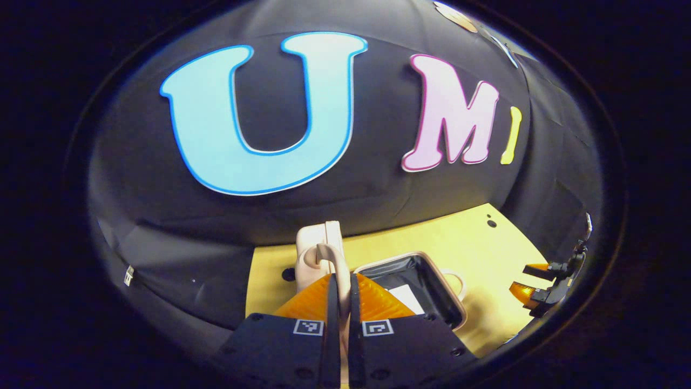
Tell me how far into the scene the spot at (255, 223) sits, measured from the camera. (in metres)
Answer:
I'd say 0.400 m.
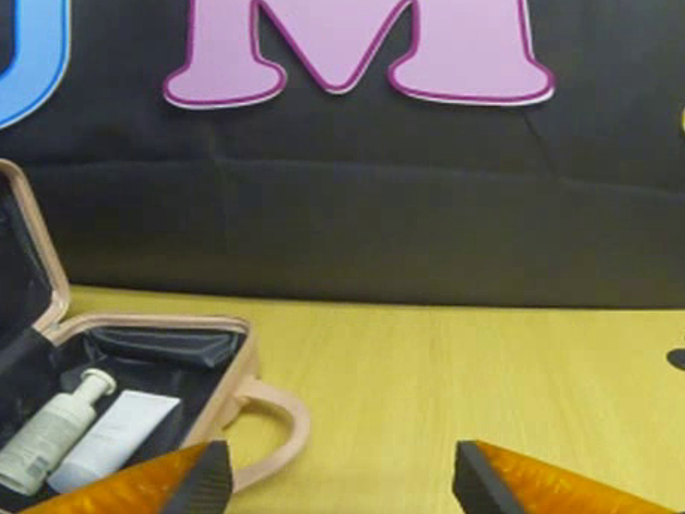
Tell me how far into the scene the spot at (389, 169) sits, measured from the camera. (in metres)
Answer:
I'd say 0.466 m.
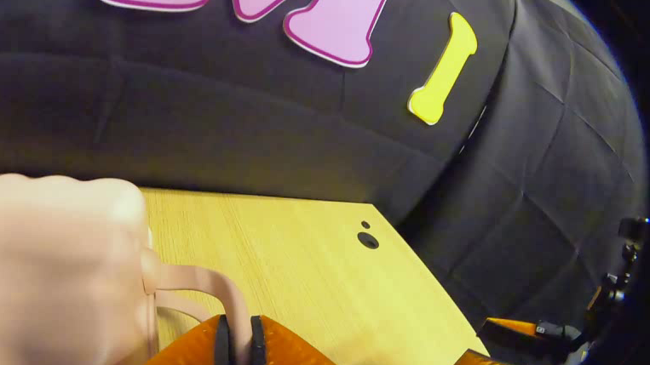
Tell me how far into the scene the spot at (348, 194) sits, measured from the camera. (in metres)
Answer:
I'd say 0.724 m.
